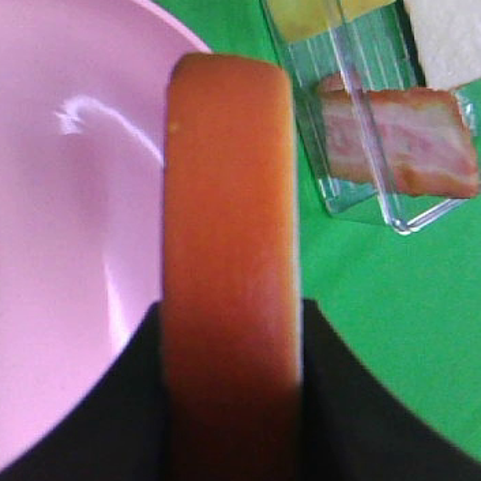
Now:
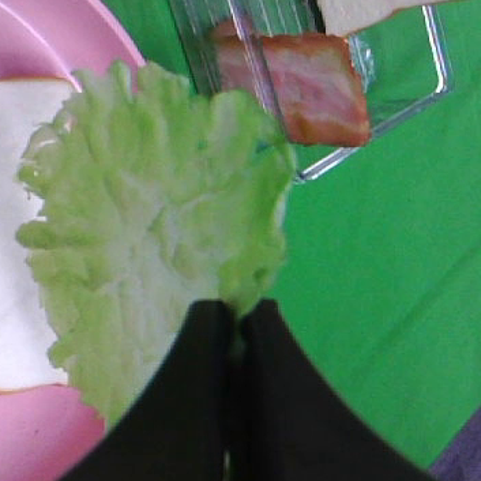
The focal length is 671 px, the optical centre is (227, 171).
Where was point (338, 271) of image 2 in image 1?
[439, 327]
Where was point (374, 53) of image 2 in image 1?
[474, 109]
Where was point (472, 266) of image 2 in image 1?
out of view
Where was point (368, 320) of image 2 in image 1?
[470, 380]
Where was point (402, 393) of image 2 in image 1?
out of view
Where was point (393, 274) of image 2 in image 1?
out of view
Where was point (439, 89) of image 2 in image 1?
out of view
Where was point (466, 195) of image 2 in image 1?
out of view
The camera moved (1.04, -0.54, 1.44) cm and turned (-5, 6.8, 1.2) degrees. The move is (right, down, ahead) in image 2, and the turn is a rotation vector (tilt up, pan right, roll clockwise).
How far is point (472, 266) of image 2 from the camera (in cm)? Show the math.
Match in image 1: out of view, so can't triangulate
Depth ≈ 45.7 cm
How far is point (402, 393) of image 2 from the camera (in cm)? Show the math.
Match in image 1: out of view, so can't triangulate
Depth ≈ 39.9 cm
